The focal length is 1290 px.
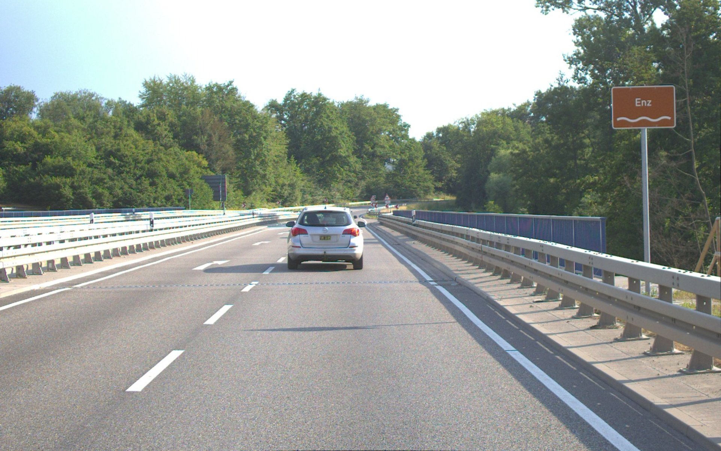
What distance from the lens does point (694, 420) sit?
8647mm

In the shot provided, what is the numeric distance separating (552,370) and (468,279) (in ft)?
45.3

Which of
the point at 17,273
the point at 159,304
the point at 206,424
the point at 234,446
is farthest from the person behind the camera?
the point at 17,273

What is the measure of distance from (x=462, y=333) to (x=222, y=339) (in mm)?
2885

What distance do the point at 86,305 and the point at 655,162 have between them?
48.1 m

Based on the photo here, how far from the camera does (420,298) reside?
20.3m

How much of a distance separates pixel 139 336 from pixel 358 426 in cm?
642

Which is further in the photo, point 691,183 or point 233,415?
point 691,183

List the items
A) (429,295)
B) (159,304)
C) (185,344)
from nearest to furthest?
(185,344), (159,304), (429,295)

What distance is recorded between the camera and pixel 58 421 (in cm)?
889

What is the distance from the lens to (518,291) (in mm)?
20952

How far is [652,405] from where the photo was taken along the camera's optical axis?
9714mm

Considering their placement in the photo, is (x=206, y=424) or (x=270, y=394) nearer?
(x=206, y=424)

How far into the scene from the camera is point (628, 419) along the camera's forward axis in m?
9.08

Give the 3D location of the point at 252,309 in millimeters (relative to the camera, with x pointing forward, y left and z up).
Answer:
(18384, 1502, -1258)

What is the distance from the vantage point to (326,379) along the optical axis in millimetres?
11136

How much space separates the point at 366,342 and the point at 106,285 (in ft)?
34.5

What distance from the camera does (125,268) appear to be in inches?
1155

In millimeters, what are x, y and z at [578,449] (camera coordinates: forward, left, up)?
(8025, -1372, -1416)

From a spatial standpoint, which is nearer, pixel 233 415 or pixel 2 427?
pixel 2 427

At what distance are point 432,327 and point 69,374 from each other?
5817 millimetres

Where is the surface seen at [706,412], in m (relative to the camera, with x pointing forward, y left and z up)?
(9.04, -2.45, -1.33)

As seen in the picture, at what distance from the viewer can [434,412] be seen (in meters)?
9.41
